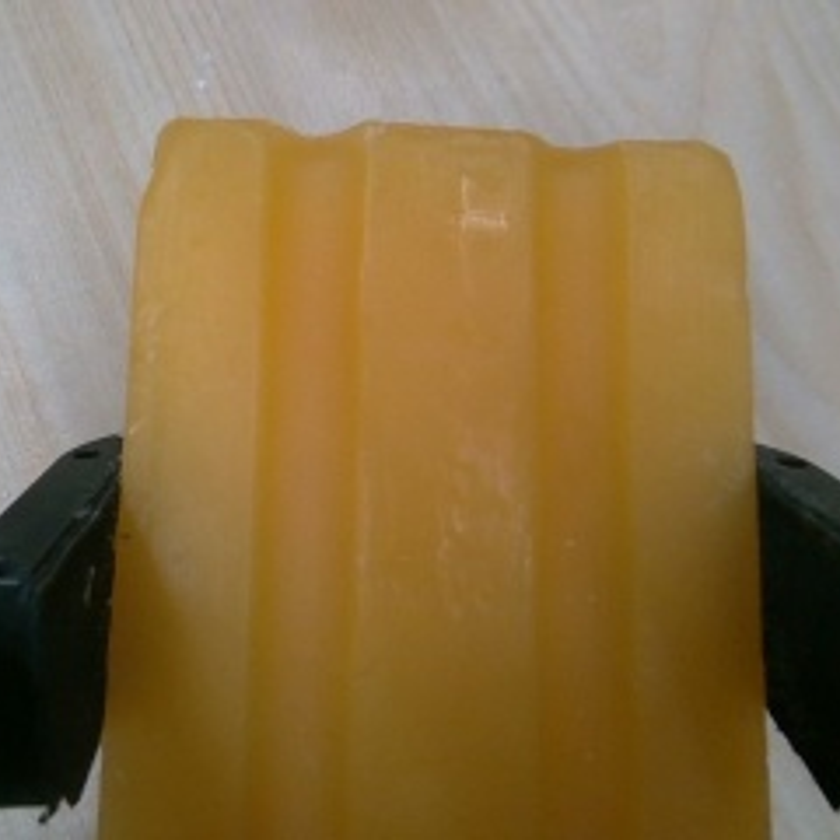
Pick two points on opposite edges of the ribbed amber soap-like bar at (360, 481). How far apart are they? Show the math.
Physical span ≈ 6.6 cm
Edge pixels: (124, 481), (750, 481)
Apparent span = 750 − 124 = 626 px
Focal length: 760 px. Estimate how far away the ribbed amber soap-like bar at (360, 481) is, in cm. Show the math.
Distance = focal length × physical span / apparent span = 760 × 6.6 / 626 = 8.0 cm
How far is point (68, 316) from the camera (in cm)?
12.9
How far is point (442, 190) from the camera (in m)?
0.081
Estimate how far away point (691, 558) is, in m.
0.079
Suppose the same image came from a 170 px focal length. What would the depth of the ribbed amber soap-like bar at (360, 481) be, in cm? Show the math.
Distance = focal length × physical span / apparent span = 170 × 6.6 / 626 = 1.8 cm
